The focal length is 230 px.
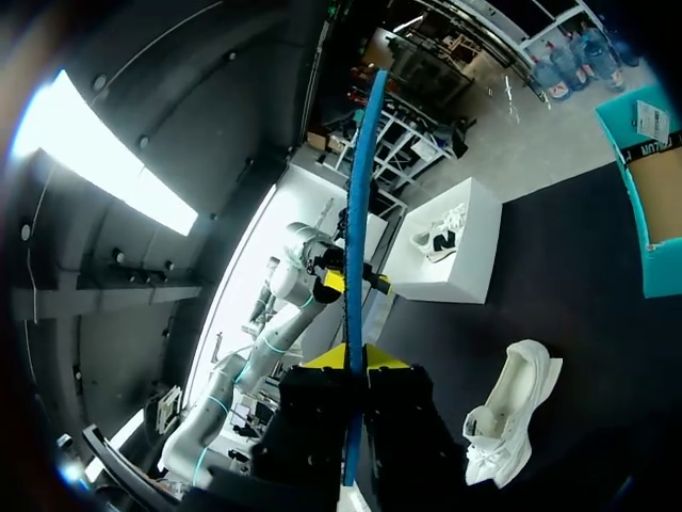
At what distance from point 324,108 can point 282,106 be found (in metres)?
1.05

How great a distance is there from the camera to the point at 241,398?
406.2cm

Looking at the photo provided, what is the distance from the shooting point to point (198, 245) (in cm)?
389.2

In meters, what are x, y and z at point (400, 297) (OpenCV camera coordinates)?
(0.176, 0.142, 0.900)

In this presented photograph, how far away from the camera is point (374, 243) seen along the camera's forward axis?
155.4 cm

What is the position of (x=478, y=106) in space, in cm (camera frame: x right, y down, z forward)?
(202.2, -259.5, 263.1)

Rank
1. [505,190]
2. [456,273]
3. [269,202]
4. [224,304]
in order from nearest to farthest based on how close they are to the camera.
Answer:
[456,273] < [505,190] < [224,304] < [269,202]

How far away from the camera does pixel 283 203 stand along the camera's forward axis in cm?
468.8

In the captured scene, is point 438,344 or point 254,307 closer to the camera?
point 438,344

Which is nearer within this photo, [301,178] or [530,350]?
[530,350]

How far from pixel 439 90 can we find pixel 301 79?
10.544 feet

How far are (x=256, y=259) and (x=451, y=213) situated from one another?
4.53 metres

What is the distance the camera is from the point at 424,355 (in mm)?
591

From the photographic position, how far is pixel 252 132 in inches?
140.81

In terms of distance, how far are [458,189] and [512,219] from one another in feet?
0.58

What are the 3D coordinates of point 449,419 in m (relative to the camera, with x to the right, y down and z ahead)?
(0.207, 0.354, 0.382)

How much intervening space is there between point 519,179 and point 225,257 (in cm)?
506.8

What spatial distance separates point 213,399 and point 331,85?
3893 millimetres

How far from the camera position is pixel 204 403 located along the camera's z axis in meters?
0.41

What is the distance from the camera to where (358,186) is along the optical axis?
0.08 metres

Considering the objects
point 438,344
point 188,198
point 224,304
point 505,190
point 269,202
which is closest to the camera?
point 438,344

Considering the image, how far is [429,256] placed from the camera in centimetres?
77.4
